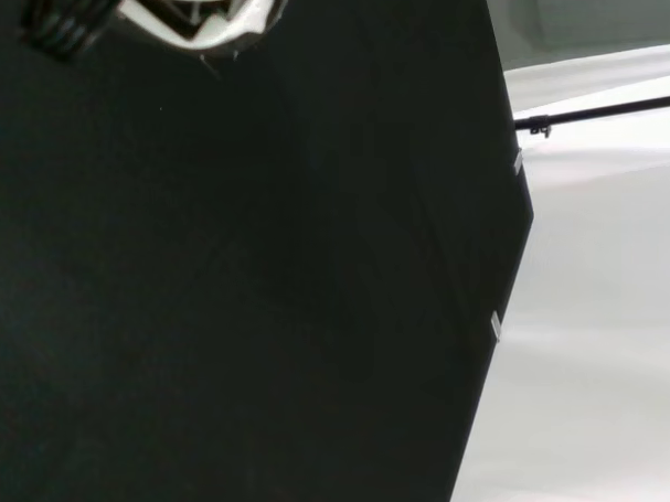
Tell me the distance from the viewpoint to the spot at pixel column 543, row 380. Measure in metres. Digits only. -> 0.991
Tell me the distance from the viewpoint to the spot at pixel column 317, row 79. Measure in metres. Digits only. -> 0.537
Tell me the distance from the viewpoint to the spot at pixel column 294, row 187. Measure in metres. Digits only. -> 0.511
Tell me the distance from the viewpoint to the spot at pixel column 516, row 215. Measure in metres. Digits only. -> 1.051
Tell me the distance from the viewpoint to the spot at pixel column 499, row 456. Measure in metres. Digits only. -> 0.921
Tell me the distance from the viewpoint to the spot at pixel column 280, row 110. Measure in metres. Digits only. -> 0.494
